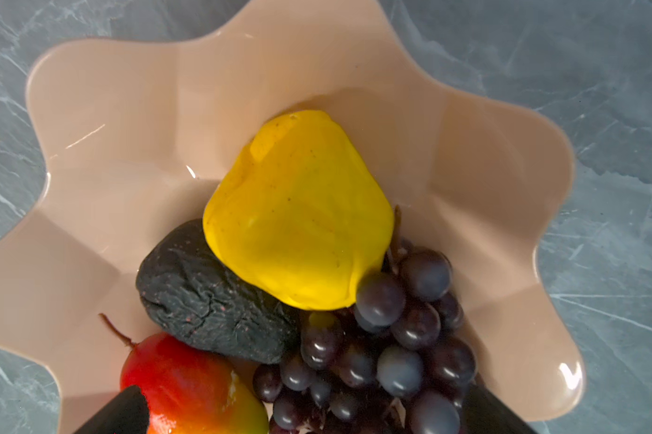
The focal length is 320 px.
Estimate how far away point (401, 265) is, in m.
0.122
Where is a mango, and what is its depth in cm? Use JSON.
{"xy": [195, 407], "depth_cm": 14.5}
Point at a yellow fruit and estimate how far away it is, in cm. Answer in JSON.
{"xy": [297, 212], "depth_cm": 10.4}
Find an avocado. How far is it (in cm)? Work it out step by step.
Location: (210, 300)
Edge pixels: (153, 248), (276, 362)
Apparent span = √((276 - 153)² + (362 - 248)²) = 168 px
Actual span ≈ 8.1 cm
Distance from the camera = focal length · actual span / apparent span = 320 · 8.1 / 168 = 15.4 cm
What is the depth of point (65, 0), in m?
0.163
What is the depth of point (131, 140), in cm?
13.7
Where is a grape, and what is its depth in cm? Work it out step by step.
Location: (380, 363)
Edge pixels: (391, 394), (407, 351)
Apparent span = √((407 - 391)² + (394 - 351)²) = 46 px
Actual span ≈ 1.7 cm
Distance from the camera = focal length · actual span / apparent span = 320 · 1.7 / 46 = 11.8 cm
